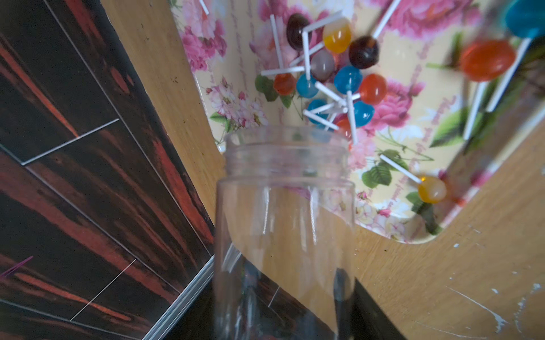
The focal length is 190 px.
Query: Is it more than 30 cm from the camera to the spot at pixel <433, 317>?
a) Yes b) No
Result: b)
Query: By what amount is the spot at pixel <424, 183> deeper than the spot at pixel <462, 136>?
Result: 2.0 cm.
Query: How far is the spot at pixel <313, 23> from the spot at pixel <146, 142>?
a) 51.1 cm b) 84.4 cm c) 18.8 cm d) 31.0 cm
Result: d)
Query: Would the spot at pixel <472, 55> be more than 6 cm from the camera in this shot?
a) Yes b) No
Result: a)
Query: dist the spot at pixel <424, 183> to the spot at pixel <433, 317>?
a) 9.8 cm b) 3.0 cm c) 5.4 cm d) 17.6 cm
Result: d)
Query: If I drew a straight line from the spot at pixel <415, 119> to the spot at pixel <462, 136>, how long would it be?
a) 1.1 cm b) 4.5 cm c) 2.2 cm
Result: c)
